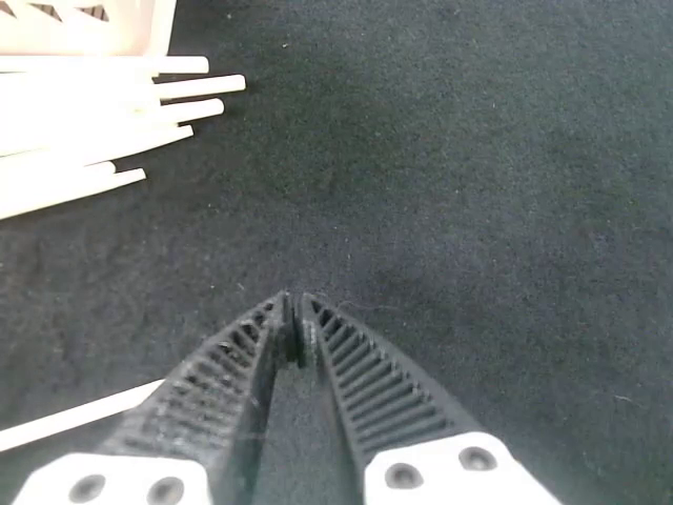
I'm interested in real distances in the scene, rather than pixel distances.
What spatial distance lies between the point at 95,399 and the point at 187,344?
34 millimetres

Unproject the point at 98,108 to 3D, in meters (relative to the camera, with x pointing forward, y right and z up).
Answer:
(0.184, -0.089, 0.052)

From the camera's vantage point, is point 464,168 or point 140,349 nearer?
point 140,349

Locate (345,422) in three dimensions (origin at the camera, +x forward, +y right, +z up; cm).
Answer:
(9.2, 0.3, -3.4)

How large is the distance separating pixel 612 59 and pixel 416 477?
213 millimetres

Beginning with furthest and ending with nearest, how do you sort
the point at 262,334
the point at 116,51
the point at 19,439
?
1. the point at 116,51
2. the point at 19,439
3. the point at 262,334

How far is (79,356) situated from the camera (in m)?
0.165

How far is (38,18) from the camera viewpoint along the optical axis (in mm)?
166

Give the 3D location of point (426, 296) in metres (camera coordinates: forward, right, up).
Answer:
(0.178, 0.035, -0.019)

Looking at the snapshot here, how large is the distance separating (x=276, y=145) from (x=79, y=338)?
0.101 m

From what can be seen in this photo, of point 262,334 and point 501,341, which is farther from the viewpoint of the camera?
point 501,341

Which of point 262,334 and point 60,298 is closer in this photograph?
point 262,334

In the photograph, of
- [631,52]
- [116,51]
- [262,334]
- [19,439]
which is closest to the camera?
[262,334]

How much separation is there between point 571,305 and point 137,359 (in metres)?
0.158

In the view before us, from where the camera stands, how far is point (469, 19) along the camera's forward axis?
21.6 centimetres

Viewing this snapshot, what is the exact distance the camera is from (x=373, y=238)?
0.601ft

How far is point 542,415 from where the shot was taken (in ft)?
0.549

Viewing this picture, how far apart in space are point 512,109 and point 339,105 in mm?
74

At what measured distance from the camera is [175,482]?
0.075 m

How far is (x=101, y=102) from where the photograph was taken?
18.4 centimetres

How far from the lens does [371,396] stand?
0.099m

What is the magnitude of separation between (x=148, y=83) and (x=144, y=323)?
95mm

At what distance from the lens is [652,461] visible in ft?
0.537
